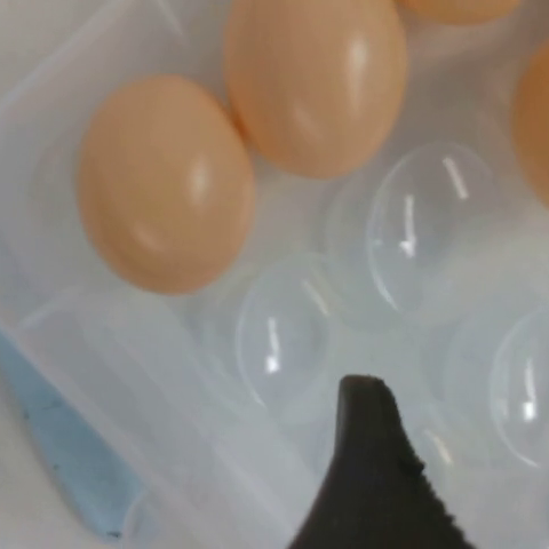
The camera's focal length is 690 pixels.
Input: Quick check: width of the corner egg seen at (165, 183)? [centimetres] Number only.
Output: 4.1
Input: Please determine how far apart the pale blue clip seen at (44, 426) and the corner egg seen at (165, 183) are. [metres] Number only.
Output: 0.101
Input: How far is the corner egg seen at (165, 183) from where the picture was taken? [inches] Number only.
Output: 5.9
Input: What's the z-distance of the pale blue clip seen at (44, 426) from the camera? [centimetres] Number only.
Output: 21.2
